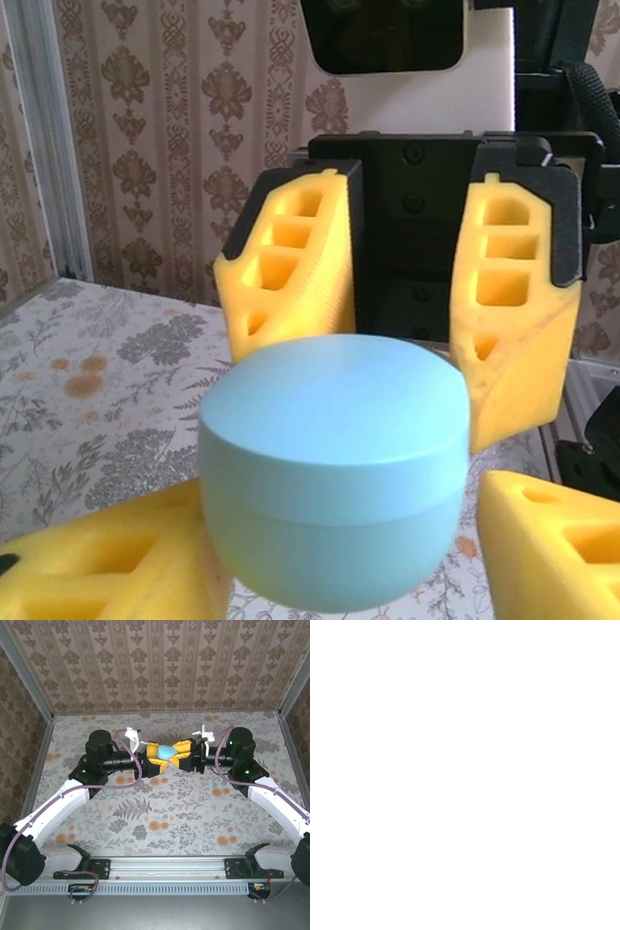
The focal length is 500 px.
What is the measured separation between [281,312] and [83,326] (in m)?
0.657

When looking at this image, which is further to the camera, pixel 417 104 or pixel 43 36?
pixel 43 36

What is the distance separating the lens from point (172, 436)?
0.537 meters

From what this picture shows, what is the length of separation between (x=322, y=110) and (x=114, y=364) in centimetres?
41.3

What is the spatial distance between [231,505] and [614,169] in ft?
0.698

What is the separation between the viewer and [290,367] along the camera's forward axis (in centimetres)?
8.1

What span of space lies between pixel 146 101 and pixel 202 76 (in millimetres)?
90

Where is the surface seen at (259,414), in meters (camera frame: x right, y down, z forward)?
(-0.007, 0.014, 0.068)

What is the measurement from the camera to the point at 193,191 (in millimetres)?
751

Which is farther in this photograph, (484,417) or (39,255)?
(39,255)

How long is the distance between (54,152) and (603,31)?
2.409ft

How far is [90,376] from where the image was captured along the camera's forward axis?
610 mm

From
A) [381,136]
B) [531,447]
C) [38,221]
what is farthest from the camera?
[38,221]

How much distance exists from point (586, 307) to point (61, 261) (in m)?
0.812

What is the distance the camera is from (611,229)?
0.220m

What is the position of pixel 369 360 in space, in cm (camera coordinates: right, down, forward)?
(1.0, 0.8, 8.3)

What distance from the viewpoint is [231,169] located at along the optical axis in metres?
0.721

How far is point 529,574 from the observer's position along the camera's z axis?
0.064m

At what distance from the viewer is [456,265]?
0.345ft

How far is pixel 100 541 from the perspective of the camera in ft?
0.230

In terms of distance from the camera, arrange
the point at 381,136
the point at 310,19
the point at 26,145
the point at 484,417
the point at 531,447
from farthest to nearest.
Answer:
the point at 26,145 > the point at 531,447 > the point at 381,136 > the point at 310,19 > the point at 484,417

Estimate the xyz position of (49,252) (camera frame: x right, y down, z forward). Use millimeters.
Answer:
(-408, -90, 821)

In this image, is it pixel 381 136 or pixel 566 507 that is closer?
pixel 566 507
